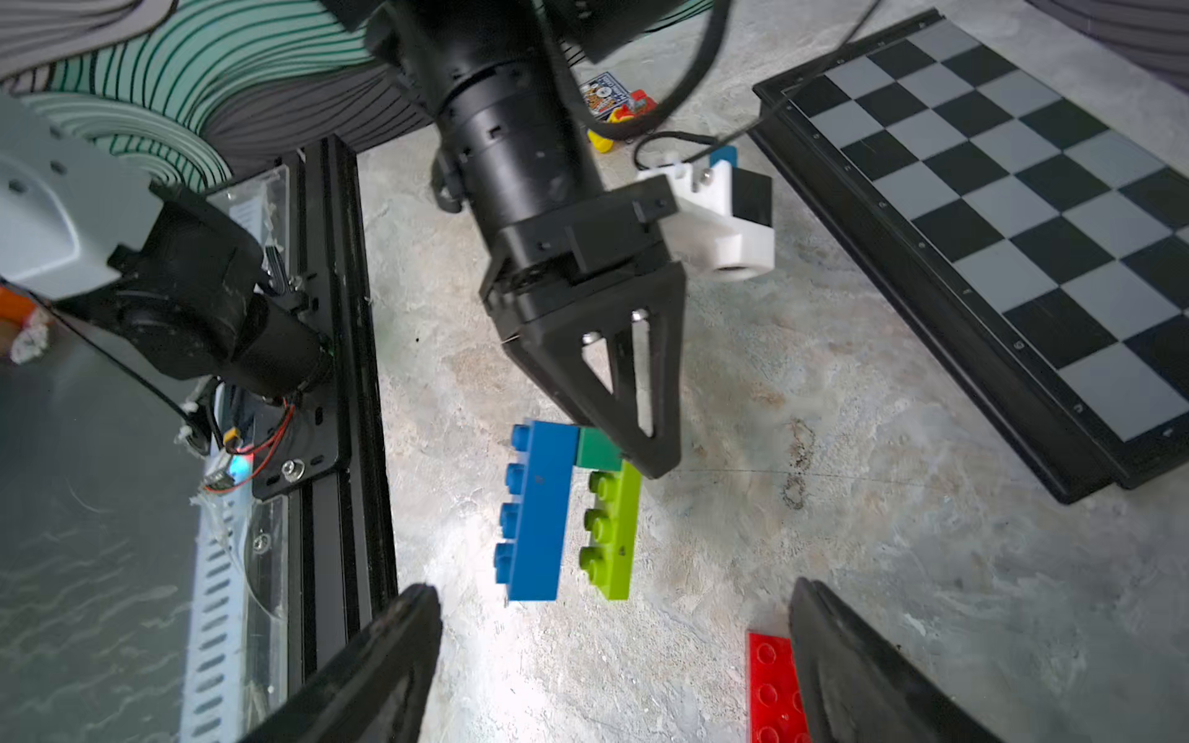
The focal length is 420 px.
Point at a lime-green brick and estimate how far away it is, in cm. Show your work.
Position in the image: (609, 519)
Edges: (601, 592), (616, 472)
Apparent size = √((616 − 601)² + (592 − 472)²) = 121 px
Physical size ≈ 4.6 cm
Depth = focal length × physical size / apparent size = 420 × 4.6 / 121 = 16.0 cm
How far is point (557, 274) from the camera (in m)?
0.142
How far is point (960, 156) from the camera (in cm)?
30.2
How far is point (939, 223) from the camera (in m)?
0.284
